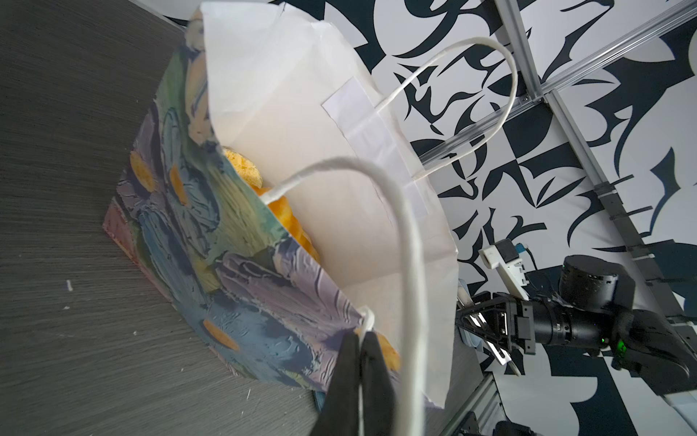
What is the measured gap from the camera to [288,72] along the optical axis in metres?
0.20

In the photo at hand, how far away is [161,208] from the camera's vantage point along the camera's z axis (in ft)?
0.49

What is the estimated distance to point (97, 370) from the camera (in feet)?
0.70

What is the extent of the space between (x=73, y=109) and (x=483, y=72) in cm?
82.7

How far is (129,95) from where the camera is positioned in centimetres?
30.6

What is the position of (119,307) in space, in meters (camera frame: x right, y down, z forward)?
(-0.227, 0.086, 0.237)

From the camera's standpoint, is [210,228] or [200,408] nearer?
[210,228]

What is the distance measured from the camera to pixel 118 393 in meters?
0.22

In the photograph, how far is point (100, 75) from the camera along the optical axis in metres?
0.29

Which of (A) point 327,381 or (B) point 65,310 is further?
(B) point 65,310

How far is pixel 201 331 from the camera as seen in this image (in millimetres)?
251

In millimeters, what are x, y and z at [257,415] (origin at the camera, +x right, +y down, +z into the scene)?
(-115, 228, 293)

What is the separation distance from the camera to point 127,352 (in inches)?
9.10

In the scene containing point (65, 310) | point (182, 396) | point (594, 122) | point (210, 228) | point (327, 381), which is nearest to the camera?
point (210, 228)

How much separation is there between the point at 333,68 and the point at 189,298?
0.710ft

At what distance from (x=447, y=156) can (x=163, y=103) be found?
943 millimetres

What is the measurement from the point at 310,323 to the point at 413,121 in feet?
2.57

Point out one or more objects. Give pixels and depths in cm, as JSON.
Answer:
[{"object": "paper bag", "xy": [241, 242], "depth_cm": 11.2}]
